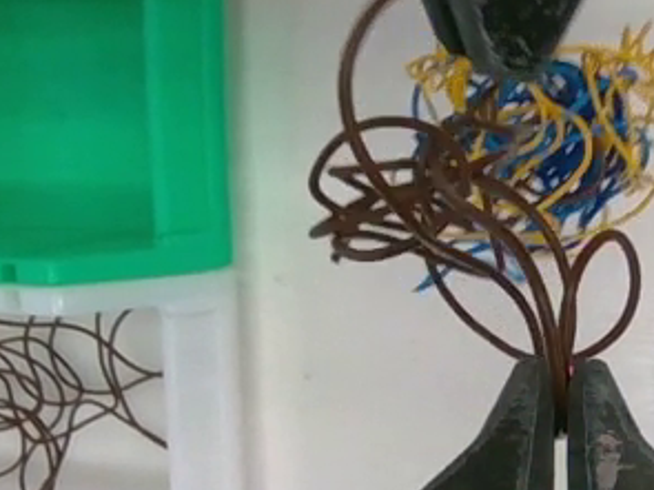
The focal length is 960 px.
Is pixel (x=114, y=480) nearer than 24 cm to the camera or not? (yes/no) No
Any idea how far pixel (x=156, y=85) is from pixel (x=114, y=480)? Approximately 18.4 cm
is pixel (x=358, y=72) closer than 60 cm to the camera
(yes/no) Yes
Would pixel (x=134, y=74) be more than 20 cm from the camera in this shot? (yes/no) Yes
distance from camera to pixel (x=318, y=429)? Approximately 42.4 cm
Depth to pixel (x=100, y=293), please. Approximately 37.8 cm
